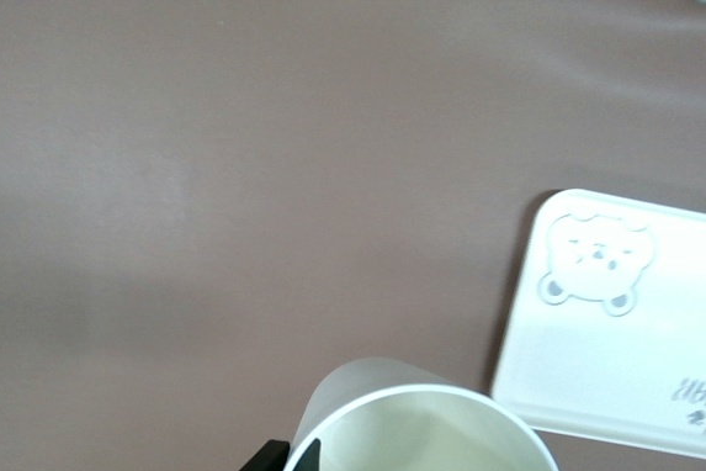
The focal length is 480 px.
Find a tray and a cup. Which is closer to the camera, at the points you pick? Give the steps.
Tray: pixel (620, 334), depth ~ 44.3 cm
Cup: pixel (435, 467), depth ~ 19.3 cm
Depths: 19.3 < 44.3
Closer to the camera: cup
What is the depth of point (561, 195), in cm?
41.9
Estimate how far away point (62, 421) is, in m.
0.454
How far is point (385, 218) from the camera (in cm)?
42.7
